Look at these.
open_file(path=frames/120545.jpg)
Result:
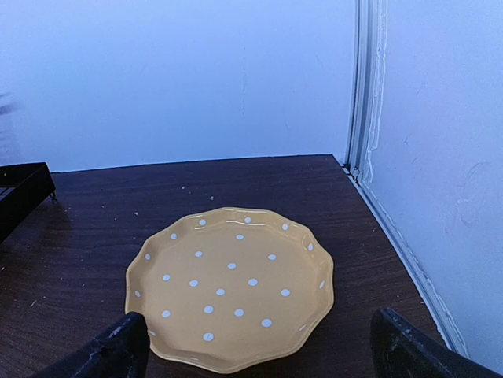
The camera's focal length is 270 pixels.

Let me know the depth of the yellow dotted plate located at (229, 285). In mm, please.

approximately 237 millimeters

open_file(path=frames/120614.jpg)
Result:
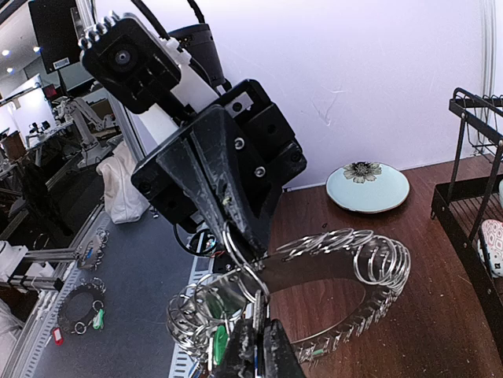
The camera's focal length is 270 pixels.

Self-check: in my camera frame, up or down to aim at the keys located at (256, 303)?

up

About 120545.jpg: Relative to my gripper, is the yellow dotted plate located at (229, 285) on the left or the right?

left

